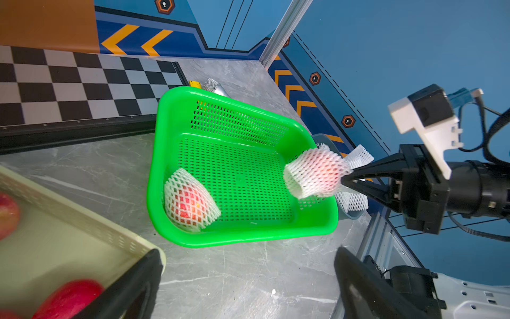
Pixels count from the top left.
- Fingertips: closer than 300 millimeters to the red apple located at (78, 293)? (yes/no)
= Yes
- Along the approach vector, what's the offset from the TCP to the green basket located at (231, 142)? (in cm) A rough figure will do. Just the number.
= 36
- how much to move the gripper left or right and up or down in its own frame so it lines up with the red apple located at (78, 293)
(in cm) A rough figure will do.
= left by 18, down by 11
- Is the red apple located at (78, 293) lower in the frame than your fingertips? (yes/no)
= Yes
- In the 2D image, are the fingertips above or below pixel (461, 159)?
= Below
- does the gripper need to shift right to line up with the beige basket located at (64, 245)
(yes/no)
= No
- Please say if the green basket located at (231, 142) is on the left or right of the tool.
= left
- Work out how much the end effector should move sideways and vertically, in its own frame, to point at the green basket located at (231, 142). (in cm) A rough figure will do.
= left by 5, down by 9
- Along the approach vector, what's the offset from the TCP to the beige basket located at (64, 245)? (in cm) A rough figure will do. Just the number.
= 9
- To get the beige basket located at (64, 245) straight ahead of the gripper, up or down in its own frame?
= down
